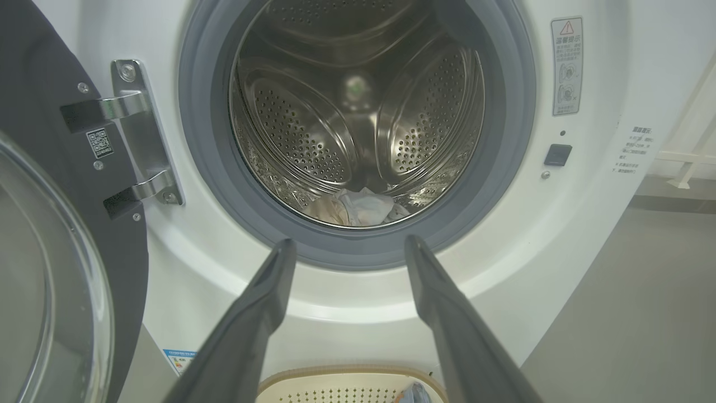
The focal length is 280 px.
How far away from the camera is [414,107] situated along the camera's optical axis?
0.54 m

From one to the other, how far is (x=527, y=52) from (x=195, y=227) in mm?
373

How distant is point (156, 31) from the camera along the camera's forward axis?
212 mm

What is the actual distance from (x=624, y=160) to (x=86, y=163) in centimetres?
46.7

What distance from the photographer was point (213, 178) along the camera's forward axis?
0.28 meters

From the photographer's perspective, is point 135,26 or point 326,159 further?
point 326,159

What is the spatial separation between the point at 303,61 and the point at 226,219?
318 millimetres

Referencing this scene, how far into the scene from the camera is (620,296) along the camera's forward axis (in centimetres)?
66.0

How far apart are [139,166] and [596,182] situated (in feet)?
1.44

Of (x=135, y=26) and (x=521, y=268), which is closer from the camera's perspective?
(x=135, y=26)

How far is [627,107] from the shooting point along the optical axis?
22.9cm

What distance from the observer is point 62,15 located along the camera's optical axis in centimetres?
19.3

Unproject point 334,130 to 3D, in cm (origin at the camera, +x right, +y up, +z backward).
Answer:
(-4.5, 13.2, -57.4)

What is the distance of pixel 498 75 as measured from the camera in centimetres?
23.8

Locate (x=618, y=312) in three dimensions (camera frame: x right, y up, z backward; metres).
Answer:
(0.634, -0.285, -0.621)

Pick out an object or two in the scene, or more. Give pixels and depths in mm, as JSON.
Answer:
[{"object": "steel drum", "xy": [358, 117], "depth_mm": 549}]

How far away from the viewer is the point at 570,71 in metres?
0.23

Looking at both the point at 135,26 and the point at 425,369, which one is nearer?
the point at 135,26
